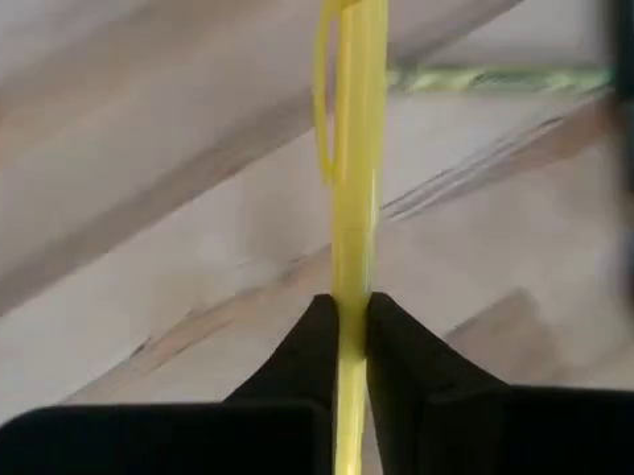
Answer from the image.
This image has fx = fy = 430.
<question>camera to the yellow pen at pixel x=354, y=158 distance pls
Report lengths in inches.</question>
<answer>3.9</answer>
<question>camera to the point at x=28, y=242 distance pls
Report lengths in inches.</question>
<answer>5.6</answer>
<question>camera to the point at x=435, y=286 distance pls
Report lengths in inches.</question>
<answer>6.0</answer>
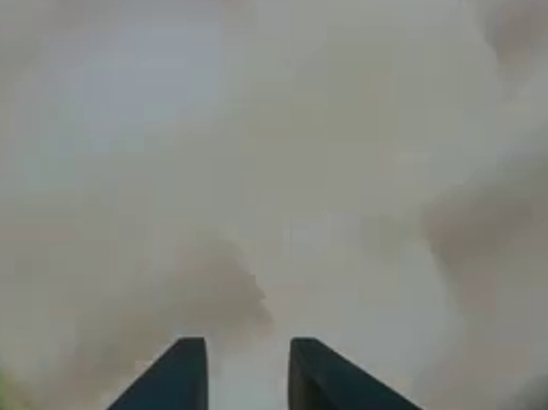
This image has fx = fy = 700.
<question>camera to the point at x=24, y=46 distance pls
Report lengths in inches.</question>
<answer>7.7</answer>
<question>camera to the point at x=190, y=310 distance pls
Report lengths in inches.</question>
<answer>8.7</answer>
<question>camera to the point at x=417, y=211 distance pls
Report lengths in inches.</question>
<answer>10.2</answer>
